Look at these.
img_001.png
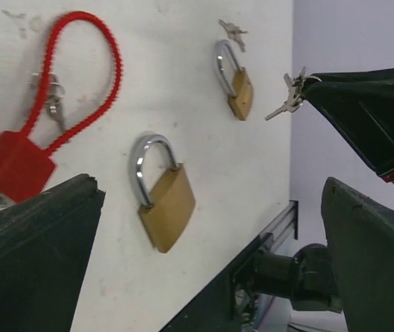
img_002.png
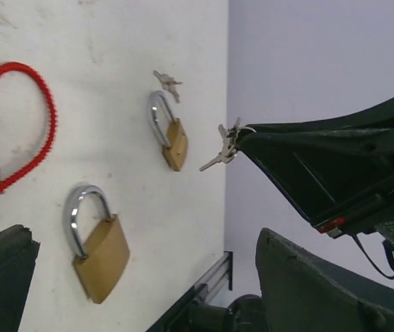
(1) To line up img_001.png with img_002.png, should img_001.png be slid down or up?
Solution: down
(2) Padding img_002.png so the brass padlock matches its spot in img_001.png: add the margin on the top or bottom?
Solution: bottom
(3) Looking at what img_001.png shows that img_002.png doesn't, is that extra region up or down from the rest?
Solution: down
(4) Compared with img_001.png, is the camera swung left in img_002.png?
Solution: no
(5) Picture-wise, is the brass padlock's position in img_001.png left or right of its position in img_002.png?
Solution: right
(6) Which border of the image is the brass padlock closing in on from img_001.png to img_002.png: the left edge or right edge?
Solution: left edge
